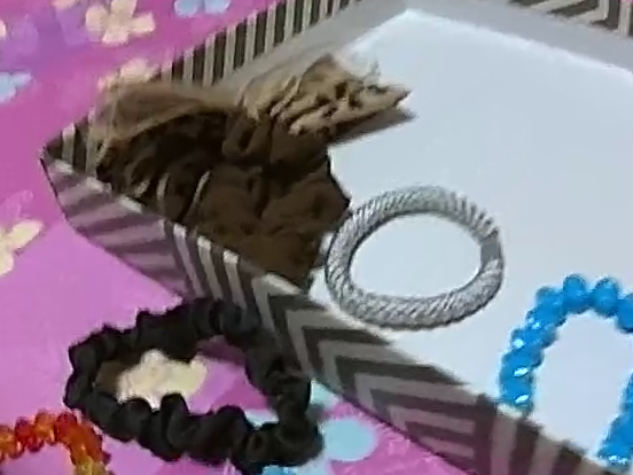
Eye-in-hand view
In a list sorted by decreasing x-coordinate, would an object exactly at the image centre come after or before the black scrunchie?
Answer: Before.
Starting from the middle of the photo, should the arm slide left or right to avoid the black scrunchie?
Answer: Right.
